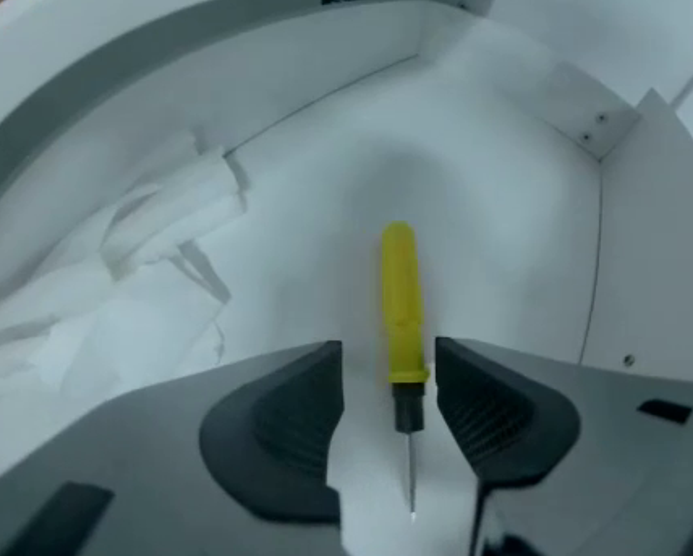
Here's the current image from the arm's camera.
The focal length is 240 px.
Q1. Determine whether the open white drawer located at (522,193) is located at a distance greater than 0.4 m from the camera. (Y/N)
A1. N

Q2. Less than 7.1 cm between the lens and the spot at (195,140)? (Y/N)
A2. N

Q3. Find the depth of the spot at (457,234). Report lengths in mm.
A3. about 147 mm

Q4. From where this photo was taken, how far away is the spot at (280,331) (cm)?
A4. about 12.9 cm

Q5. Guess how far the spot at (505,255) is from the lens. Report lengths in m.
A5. about 0.142 m

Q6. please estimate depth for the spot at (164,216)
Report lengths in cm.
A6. about 12.5 cm

